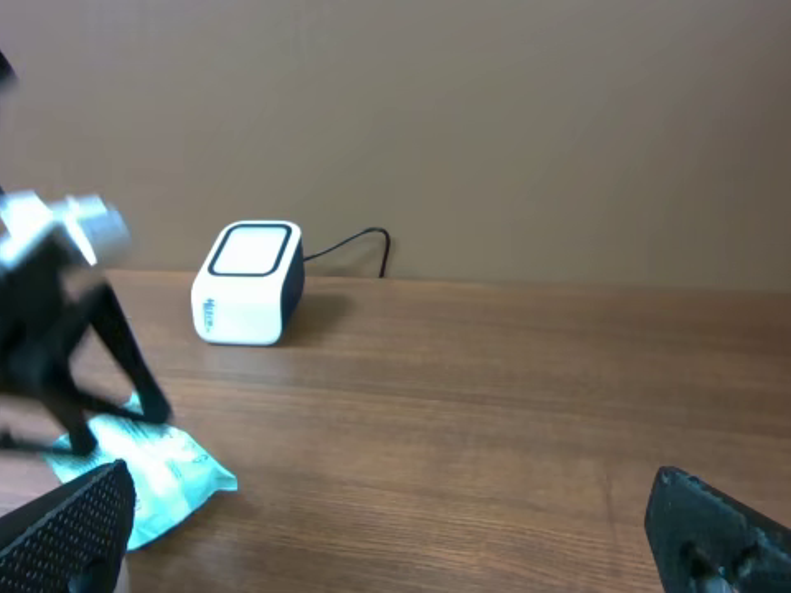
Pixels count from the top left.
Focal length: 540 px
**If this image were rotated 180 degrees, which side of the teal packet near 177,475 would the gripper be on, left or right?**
Left

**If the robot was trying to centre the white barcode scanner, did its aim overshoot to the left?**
No

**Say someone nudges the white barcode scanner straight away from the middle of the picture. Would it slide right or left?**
Left

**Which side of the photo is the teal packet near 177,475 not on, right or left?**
Right

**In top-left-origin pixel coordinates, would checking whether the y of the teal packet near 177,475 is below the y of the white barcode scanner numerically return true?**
No

